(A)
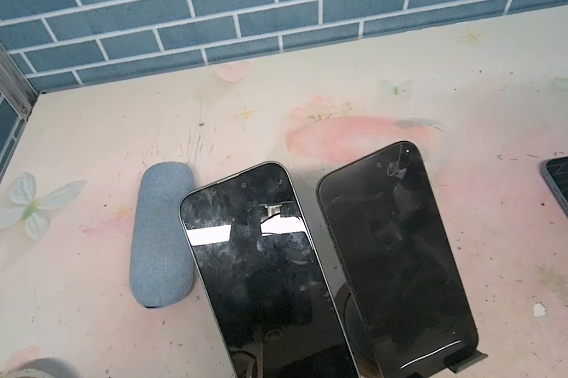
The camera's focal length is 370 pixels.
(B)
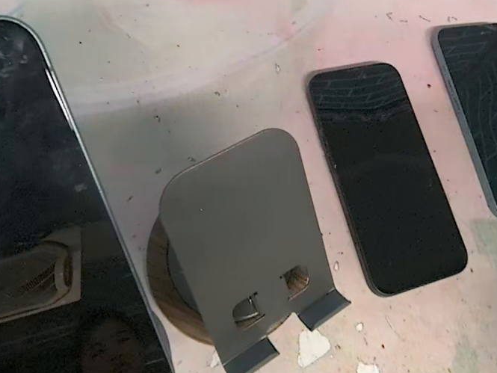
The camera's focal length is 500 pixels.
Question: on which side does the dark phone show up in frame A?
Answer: Right

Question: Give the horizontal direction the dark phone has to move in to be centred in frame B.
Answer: Left

